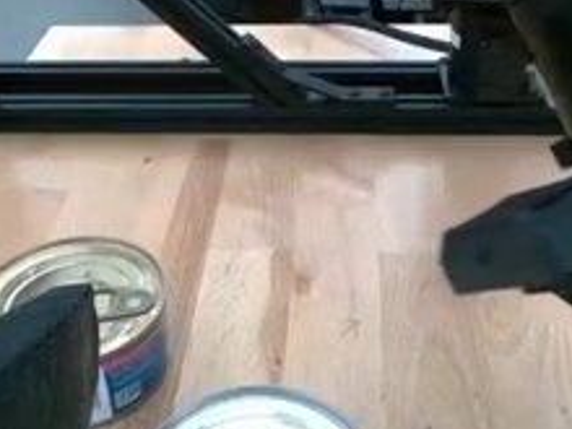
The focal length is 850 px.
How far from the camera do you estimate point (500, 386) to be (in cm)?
38.2

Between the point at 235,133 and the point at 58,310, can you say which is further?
the point at 235,133

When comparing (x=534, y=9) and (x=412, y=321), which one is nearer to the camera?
(x=534, y=9)

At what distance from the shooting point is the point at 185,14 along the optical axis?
53.4cm

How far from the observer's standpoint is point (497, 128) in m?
0.559

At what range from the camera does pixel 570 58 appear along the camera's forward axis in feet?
0.891

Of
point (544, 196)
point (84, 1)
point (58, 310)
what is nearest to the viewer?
point (58, 310)

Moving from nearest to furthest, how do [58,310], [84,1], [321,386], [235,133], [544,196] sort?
[58,310]
[544,196]
[321,386]
[235,133]
[84,1]

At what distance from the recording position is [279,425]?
1.036 feet

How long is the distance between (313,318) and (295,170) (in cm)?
13.9

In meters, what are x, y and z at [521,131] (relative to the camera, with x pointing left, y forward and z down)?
(-0.157, 0.558, -0.056)

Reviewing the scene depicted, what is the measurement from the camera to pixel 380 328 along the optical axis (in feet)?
1.365

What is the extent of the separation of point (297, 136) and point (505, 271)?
0.325 metres

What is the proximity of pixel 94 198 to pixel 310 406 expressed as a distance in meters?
0.244

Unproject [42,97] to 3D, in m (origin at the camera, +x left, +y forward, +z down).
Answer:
(0.172, 0.591, -0.083)

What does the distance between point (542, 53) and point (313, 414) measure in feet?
0.509

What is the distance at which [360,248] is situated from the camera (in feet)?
1.531

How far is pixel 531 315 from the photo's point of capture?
16.52 inches

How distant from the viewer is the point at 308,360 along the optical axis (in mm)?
399

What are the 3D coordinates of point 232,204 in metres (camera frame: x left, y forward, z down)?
(0.032, 0.506, -0.007)

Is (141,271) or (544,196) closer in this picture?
(544,196)

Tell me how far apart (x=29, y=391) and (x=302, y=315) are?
34.3 cm

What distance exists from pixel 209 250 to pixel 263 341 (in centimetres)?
8.0
